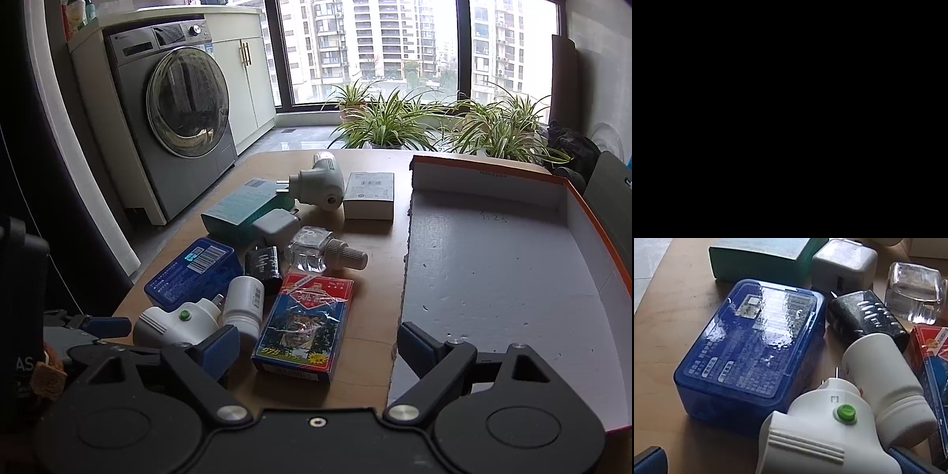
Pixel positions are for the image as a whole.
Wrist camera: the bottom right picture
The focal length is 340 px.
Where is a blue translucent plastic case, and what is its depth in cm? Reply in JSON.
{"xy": [752, 353], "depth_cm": 16.7}
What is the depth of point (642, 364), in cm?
20.9
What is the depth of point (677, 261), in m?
0.286
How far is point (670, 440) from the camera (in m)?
0.174
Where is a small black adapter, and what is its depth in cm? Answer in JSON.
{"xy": [866, 318], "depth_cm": 19.7}
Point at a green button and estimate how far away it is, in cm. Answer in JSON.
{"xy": [846, 412], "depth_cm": 12.9}
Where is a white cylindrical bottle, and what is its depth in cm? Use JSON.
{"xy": [884, 380], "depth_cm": 15.8}
